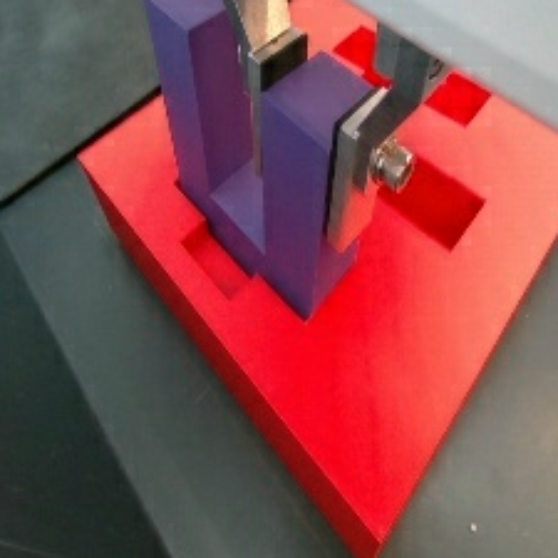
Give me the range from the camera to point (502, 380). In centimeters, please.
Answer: 20.5 cm
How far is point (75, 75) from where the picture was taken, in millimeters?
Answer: 326 mm
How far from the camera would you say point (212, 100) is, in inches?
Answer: 6.8 in
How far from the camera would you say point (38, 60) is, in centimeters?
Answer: 31.4 cm
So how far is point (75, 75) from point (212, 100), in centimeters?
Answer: 22.0 cm
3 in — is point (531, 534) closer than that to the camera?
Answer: no
